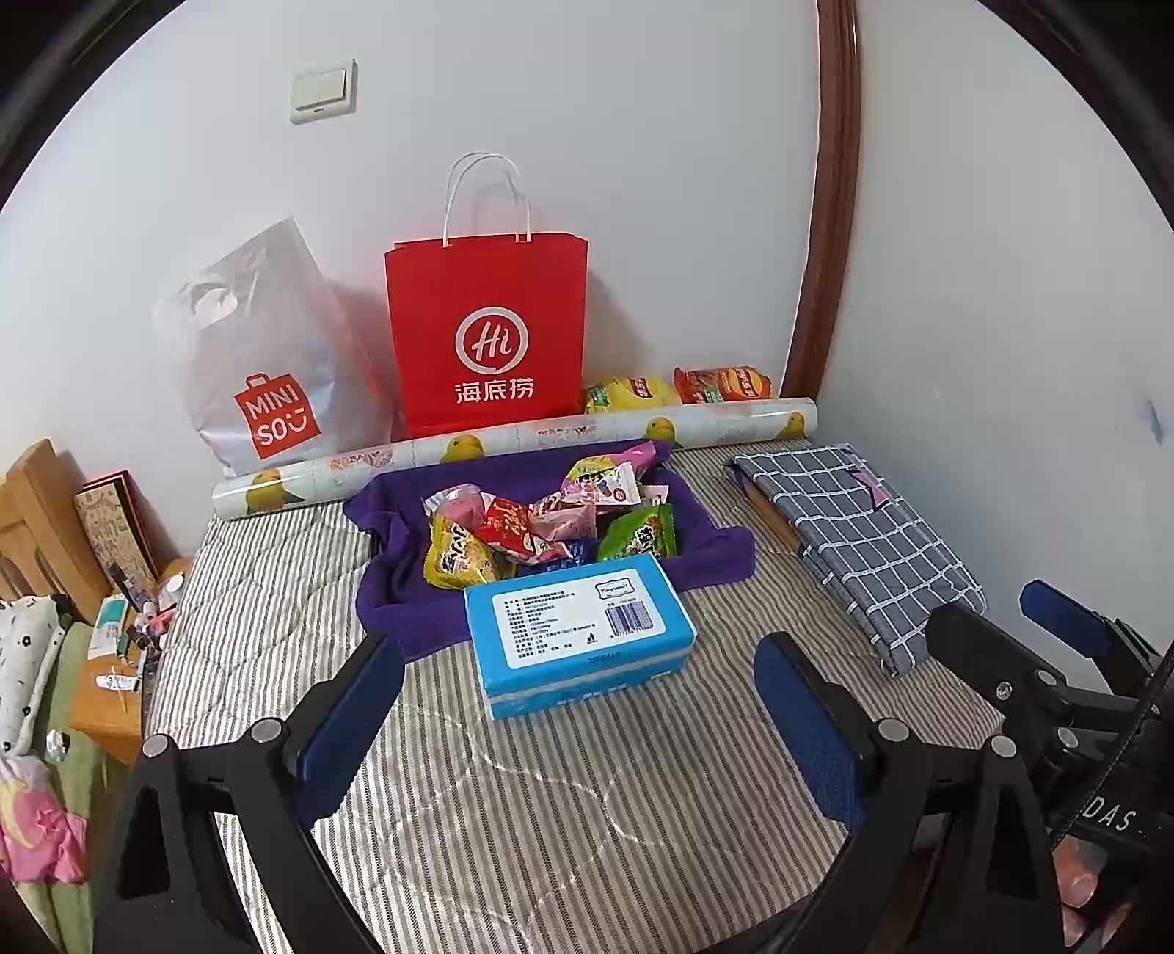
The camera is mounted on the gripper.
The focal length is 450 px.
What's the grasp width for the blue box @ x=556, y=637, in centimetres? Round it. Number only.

10

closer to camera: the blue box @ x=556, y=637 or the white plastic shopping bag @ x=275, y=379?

blue box

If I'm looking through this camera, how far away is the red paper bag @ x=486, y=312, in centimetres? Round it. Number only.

47

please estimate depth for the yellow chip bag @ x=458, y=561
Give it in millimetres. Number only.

375

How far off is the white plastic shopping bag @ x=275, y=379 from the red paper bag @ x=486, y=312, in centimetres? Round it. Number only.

25

